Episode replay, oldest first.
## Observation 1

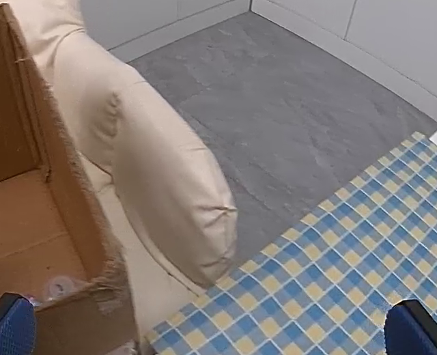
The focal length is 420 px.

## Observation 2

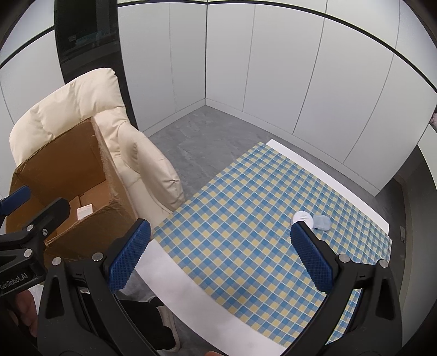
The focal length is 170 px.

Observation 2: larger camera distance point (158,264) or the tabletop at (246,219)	the tabletop at (246,219)
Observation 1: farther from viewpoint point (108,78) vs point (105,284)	point (108,78)
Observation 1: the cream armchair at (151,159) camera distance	37.4 cm
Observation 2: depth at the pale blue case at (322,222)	33.4 cm
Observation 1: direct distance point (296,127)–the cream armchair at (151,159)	85.0 cm
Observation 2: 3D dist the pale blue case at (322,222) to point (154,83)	122.9 cm
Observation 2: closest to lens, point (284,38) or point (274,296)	point (274,296)
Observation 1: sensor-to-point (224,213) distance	35.6 cm
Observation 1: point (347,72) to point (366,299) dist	115.3 cm
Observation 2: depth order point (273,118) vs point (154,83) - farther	point (273,118)
